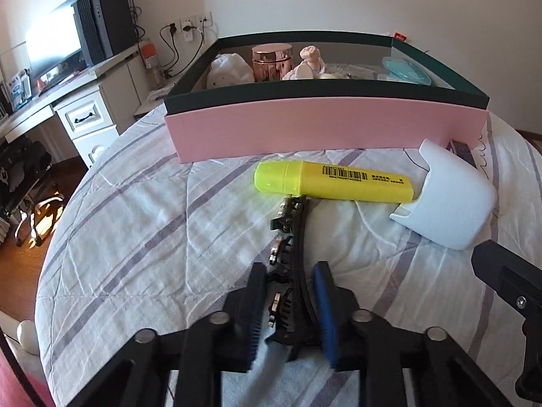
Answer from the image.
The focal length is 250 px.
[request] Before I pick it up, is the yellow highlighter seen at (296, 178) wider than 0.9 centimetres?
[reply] Yep.
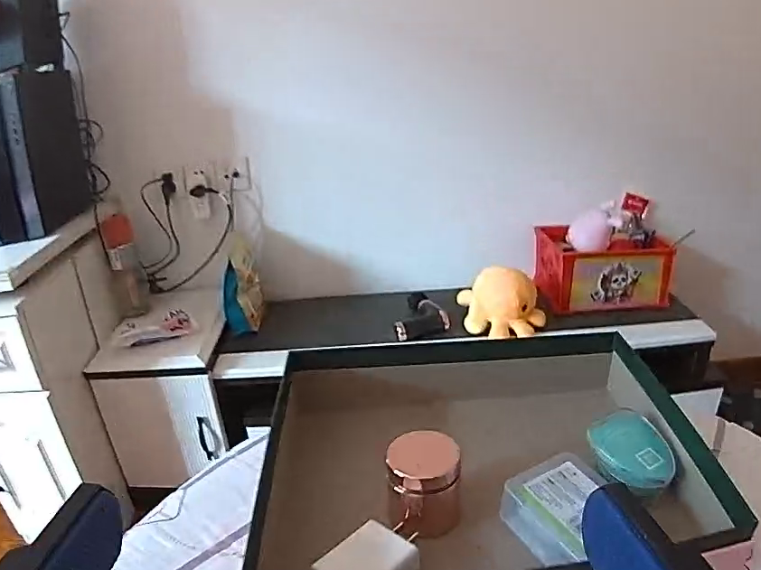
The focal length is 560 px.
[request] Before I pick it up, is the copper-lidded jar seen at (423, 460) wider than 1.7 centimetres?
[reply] Yep.
